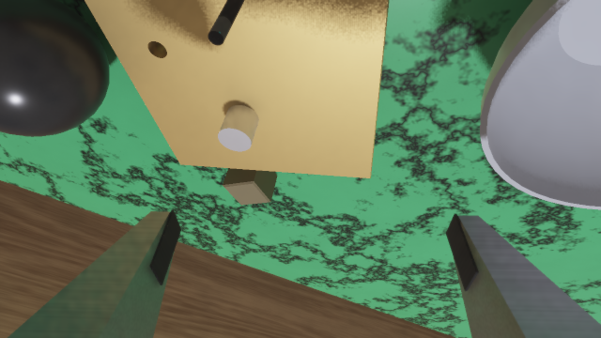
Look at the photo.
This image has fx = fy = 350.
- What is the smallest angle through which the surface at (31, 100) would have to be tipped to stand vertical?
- 52 degrees.
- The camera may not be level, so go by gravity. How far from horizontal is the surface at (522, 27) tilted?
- 78 degrees.
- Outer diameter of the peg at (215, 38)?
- 5 millimeters.
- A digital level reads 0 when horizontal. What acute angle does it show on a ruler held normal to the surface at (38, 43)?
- 14 degrees.
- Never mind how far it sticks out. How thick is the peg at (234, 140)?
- 17 millimeters.
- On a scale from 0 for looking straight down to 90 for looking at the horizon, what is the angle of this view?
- 54 degrees.
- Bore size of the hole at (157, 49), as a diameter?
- 9 millimeters.
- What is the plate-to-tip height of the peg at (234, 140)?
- 17 millimeters.
